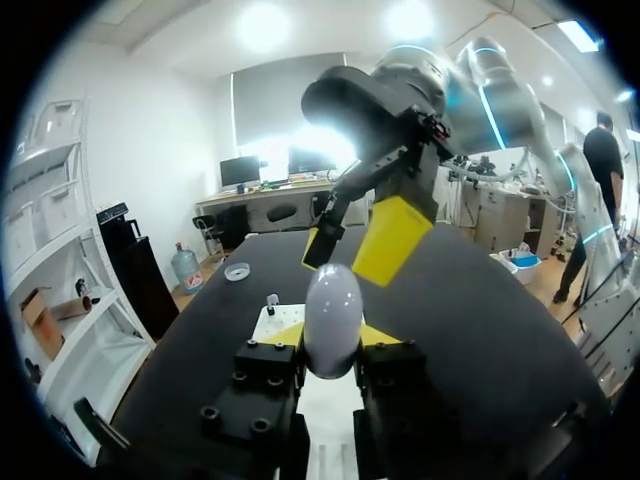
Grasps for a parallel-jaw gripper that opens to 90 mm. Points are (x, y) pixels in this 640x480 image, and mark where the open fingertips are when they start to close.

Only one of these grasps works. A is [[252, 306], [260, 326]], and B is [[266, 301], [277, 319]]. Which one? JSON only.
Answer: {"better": "B", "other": "misses"}

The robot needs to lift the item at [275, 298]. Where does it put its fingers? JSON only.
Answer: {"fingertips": [[258, 318], [289, 299]]}

